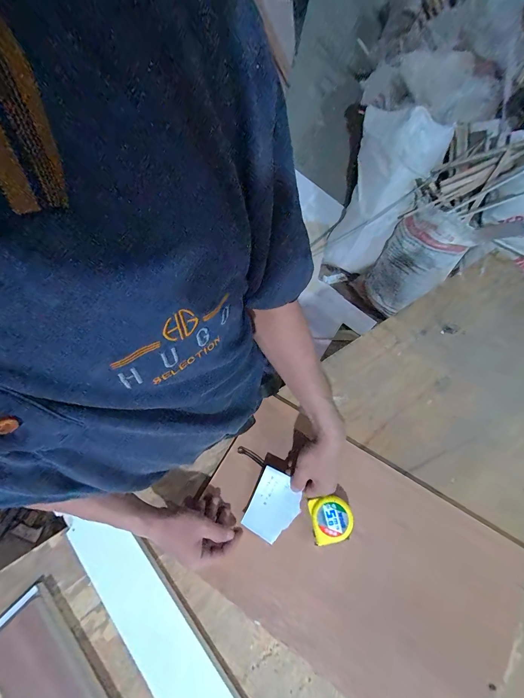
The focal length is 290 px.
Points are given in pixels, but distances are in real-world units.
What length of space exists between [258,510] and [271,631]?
17.4 centimetres

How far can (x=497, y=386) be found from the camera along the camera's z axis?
1.853 feet

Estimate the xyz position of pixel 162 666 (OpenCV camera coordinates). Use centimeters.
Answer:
(-14.9, 47.6, 43.6)

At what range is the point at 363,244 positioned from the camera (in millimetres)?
1467

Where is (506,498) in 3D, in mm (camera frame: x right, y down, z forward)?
(421, 258, 502)

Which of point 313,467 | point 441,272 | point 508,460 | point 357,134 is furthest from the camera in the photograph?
point 357,134

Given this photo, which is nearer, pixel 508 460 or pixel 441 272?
pixel 508 460

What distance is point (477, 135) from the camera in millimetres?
1074

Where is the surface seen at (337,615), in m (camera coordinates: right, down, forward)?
(0.121, 0.429, 0.468)

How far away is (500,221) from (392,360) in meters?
0.83

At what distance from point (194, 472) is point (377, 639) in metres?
0.39

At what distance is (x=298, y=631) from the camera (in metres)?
0.45

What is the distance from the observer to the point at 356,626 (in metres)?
0.46

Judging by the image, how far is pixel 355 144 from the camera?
1.40 meters

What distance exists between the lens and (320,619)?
0.46 m

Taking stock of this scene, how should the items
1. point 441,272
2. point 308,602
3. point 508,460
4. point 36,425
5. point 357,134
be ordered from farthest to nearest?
point 357,134 → point 441,272 → point 508,460 → point 308,602 → point 36,425

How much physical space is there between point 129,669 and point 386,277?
1.46 m

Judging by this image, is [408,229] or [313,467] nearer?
[313,467]

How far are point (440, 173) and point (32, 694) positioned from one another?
1.69 m

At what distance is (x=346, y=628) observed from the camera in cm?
45.9

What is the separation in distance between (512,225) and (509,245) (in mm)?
73

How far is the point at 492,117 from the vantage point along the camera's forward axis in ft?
3.51

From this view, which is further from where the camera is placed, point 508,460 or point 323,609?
point 508,460
